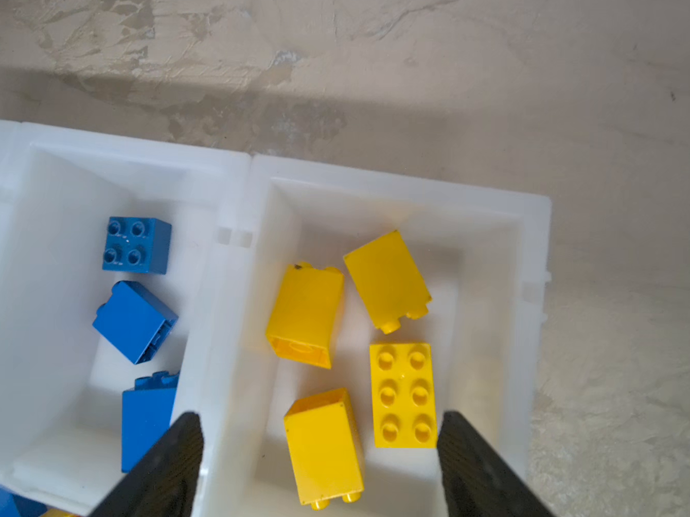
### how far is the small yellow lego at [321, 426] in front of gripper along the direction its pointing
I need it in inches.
About 2.1 in, forward only.

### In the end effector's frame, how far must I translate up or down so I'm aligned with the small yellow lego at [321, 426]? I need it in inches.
Go 2.6 in down.

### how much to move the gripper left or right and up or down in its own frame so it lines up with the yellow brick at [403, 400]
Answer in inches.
Move the gripper 1.7 in to the right and 2.5 in down.

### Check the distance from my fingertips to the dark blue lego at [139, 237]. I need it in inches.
Approximately 6.6 in.

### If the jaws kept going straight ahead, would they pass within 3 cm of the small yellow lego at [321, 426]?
No.

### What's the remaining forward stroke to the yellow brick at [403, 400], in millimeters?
It's 63 mm.

